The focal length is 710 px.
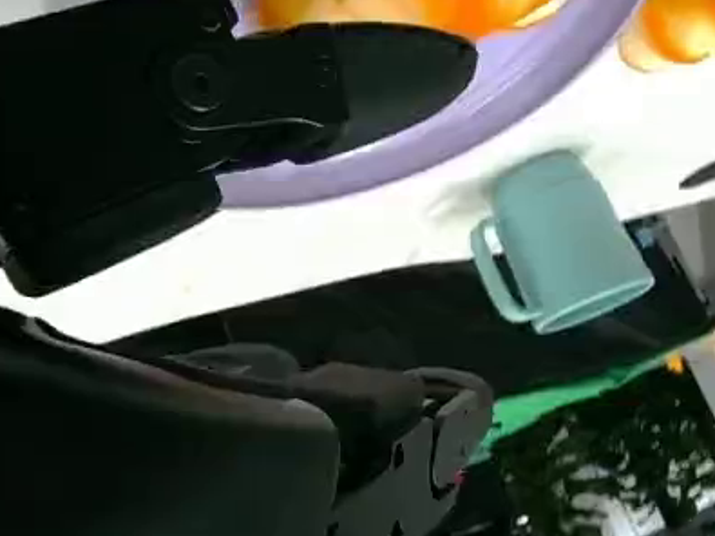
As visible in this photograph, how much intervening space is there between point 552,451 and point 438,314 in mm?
3186

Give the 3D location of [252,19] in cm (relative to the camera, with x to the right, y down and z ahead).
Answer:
(-3.2, -7.7, 21.6)

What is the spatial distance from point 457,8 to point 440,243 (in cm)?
35.2

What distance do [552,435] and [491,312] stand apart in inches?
123.42

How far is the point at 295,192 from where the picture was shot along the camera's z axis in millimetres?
309

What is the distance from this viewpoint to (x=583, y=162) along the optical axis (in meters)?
0.484

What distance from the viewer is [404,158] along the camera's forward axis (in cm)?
33.0

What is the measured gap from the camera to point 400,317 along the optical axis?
0.903 m

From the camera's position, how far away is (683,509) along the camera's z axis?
4.003 m

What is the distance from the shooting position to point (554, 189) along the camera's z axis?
0.443 m

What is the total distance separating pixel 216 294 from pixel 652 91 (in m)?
0.297

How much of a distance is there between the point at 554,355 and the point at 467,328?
128 mm

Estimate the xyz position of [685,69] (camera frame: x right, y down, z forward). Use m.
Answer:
(0.185, -0.112, 0.396)

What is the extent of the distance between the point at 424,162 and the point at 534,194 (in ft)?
0.444

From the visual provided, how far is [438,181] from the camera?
0.423 m

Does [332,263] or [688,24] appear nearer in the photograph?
[688,24]

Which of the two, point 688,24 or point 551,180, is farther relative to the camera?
point 551,180

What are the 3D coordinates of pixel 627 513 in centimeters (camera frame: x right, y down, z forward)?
(150.9, 137.5, 400.5)

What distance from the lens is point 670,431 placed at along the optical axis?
3.840 metres

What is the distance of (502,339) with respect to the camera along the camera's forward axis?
3.051 feet
